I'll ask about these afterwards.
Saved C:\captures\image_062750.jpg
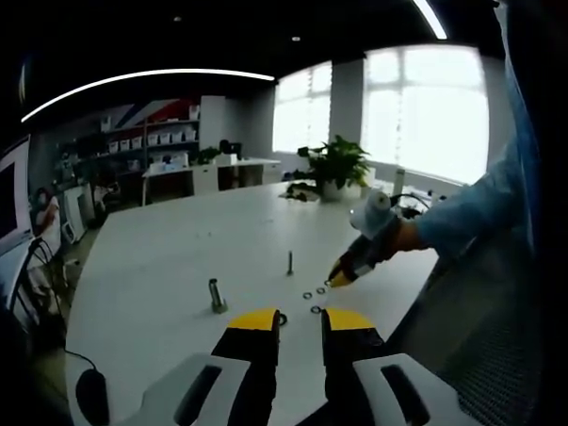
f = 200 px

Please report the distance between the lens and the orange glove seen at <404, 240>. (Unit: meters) 0.294 m
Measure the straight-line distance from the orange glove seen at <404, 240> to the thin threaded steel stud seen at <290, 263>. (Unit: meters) 0.251 m
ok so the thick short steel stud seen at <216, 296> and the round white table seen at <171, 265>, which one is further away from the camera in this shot The round white table
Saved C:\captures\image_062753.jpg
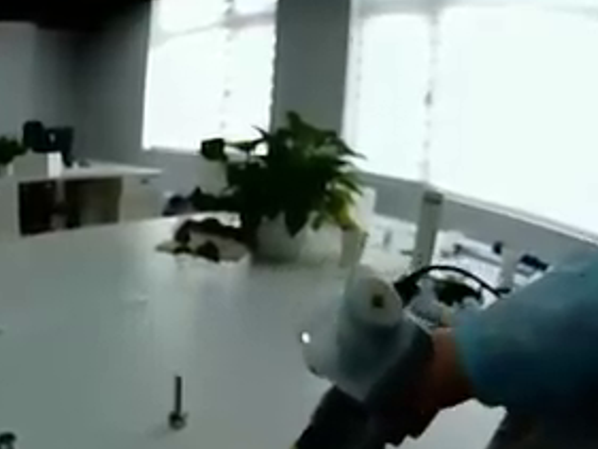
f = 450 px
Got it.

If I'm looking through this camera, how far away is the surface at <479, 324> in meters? 0.297 m
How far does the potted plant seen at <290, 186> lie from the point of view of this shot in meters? 1.074 m
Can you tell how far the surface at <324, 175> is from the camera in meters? 1.098 m
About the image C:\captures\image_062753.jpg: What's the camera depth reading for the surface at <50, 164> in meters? 2.814 m
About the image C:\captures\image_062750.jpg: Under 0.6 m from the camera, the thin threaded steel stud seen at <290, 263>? Yes
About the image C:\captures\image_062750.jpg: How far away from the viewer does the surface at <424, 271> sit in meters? 0.436 m
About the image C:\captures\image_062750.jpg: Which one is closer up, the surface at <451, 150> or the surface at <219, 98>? The surface at <451, 150>
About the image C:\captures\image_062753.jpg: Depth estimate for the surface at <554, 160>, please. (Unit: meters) 2.125 m
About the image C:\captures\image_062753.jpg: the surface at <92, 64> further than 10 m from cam No
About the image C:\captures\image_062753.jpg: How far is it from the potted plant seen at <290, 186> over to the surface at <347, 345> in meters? 0.827 m
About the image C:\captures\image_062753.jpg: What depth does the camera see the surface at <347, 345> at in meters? 0.264 m
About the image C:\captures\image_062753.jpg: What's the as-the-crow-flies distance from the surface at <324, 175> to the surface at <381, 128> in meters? 1.809 m
